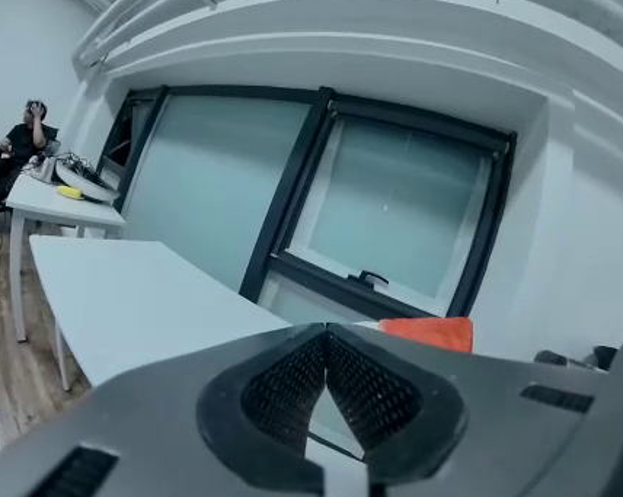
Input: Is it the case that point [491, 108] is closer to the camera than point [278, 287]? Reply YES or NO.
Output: YES
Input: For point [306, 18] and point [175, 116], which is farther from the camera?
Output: point [175, 116]
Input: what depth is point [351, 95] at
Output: 89.8 cm
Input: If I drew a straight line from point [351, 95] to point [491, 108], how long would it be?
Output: 63.6 cm
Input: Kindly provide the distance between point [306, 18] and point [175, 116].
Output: 135.6 cm
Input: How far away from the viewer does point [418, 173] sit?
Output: 86.1 cm
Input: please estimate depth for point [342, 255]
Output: 98.4 cm
